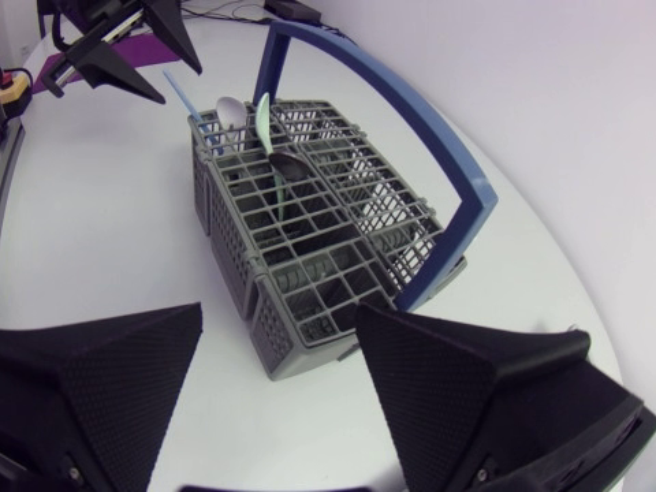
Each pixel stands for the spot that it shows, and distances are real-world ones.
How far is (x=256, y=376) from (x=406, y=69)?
2.690 ft

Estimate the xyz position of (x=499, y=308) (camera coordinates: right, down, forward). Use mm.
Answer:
(237, 86, 373)

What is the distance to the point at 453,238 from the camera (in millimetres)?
135

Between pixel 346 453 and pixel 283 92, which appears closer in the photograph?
pixel 346 453

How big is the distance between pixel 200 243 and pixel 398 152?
1.193 feet

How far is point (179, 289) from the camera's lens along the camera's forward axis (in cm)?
26.6

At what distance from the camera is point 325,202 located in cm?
21.3

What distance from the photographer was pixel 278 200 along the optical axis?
0.21 meters

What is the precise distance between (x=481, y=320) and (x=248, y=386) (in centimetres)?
28.6

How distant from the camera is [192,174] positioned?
0.35 m

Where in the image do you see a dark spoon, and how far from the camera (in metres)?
(287, 167), 0.213 metres

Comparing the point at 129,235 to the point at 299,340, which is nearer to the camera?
the point at 299,340

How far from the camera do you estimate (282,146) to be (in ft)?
0.78

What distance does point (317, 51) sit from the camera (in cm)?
72.2

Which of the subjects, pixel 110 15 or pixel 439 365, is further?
pixel 110 15

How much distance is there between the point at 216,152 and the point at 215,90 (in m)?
0.35

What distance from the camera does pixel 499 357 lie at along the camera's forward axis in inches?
1.95

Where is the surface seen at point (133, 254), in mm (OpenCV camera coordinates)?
(-193, 11, 267)
